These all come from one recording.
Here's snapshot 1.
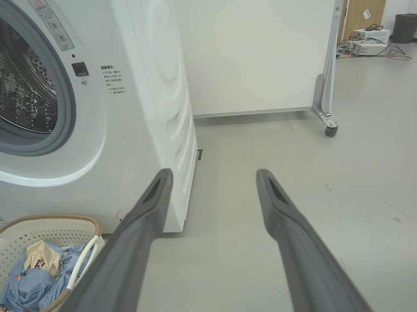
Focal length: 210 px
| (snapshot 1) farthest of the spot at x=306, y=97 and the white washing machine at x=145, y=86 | the spot at x=306, y=97 |
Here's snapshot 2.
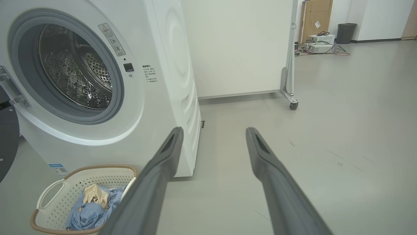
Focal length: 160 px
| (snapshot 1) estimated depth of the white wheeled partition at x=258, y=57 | 900 millimetres |
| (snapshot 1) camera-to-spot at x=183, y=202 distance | 573 millimetres |
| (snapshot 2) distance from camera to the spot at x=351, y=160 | 583 millimetres |
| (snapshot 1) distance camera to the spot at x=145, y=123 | 375 millimetres |
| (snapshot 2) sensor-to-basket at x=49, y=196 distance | 467 millimetres |
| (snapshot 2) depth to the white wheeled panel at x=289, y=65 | 989 millimetres |
